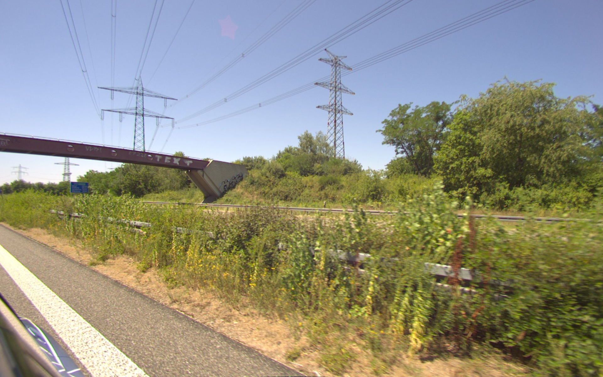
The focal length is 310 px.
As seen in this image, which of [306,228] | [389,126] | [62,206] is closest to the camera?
[62,206]

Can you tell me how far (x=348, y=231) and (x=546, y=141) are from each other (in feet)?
63.2

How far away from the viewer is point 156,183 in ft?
222

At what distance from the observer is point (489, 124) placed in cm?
2789

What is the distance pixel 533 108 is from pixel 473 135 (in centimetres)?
440

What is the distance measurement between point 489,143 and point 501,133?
132 centimetres

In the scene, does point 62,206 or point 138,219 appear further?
point 62,206

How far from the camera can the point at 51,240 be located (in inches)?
385

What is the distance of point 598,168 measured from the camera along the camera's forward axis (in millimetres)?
22481

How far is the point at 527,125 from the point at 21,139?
143 ft

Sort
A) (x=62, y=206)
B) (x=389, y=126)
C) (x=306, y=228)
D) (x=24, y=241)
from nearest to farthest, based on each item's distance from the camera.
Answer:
(x=24, y=241)
(x=62, y=206)
(x=306, y=228)
(x=389, y=126)

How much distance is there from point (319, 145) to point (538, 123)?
51.4 m

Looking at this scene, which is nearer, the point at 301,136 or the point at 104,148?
the point at 104,148

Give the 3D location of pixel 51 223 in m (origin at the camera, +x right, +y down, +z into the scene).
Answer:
(-9.51, 1.35, 12.15)

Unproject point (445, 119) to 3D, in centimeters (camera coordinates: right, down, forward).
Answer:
(1888, -833, 3966)

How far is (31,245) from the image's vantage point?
895 centimetres

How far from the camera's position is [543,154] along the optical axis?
2321cm

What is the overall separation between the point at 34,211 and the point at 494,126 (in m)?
30.1

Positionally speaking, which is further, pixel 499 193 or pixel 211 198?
pixel 211 198

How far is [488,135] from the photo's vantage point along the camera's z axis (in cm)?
2463

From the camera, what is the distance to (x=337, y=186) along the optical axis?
3896 cm

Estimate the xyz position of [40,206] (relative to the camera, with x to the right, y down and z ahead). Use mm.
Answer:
(-12716, 943, 15540)

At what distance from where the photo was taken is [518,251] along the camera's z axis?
9.15ft
